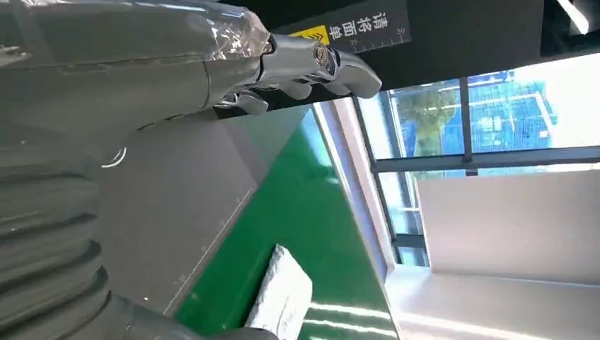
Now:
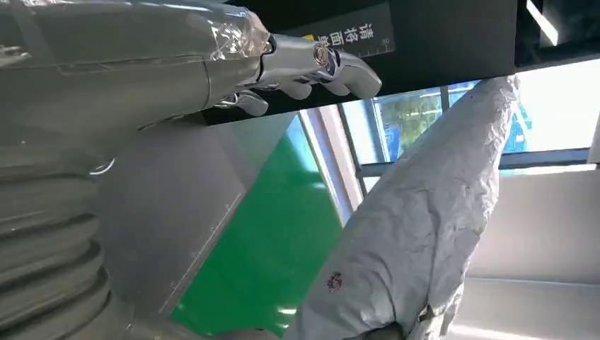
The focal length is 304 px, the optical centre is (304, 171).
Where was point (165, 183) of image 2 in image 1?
[176, 177]
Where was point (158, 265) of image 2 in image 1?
[169, 258]
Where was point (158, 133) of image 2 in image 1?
[169, 127]
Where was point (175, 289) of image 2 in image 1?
[186, 282]
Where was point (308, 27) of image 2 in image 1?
[320, 18]
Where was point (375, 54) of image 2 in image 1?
[388, 45]
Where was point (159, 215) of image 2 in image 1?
[170, 209]
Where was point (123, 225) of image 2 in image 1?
[134, 218]
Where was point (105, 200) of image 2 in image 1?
[116, 193]
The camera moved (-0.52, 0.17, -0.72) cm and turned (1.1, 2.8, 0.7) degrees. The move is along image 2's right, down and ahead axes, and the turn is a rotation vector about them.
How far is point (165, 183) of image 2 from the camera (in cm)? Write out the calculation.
Match in image 1: (176, 177)
Lens distortion: small
With the camera's turn undone = (176, 177) rotated by (-1.1, -2.8, -0.7) degrees = (158, 185)
Shift in x = 158 - 165 = -7 px, too small to triangulate
Estimated depth ≈ 39.1 cm
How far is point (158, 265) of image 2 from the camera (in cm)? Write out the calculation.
Match in image 1: (169, 258)
Lens distortion: small
With the camera's turn undone = (169, 258) rotated by (-1.1, -2.8, -0.7) degrees = (151, 268)
Shift in x = 151 - 158 = -7 px, too small to triangulate
Estimated depth ≈ 37.3 cm
